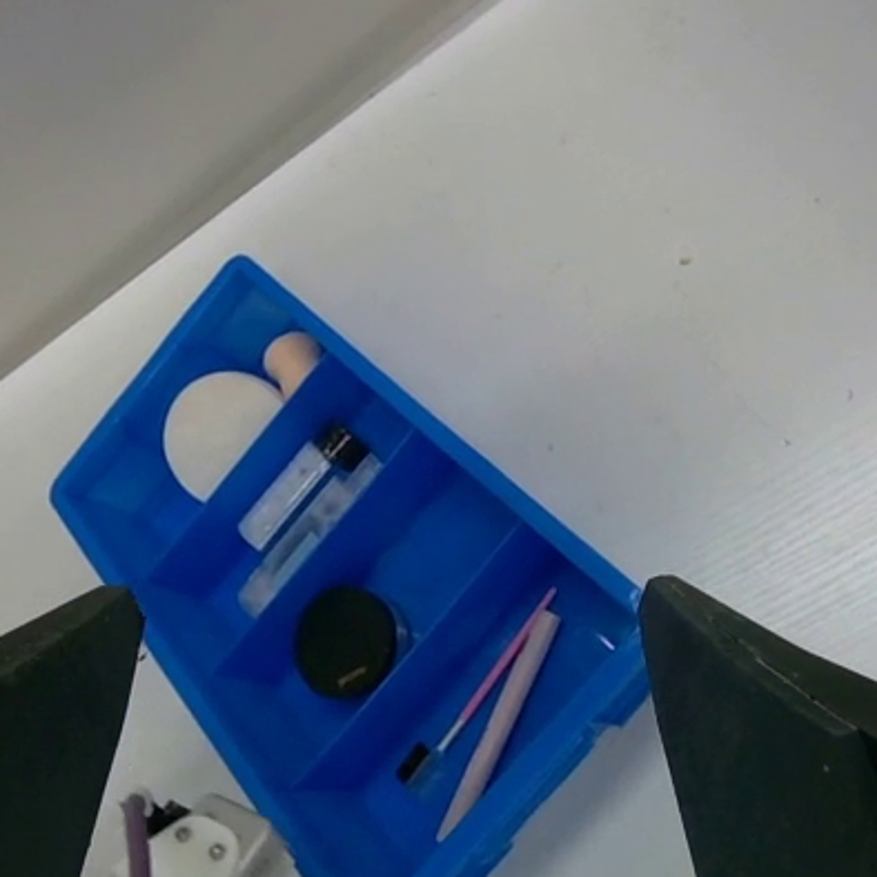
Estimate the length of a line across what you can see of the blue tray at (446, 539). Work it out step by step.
Real size ≈ 19.1 cm
Edges: (213, 740), (466, 446)
Apparent size = sqrt((466 - 213)^2 + (740 - 446)^2) = 388 px
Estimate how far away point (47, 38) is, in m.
0.553
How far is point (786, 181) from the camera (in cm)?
47.4
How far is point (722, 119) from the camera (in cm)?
50.3
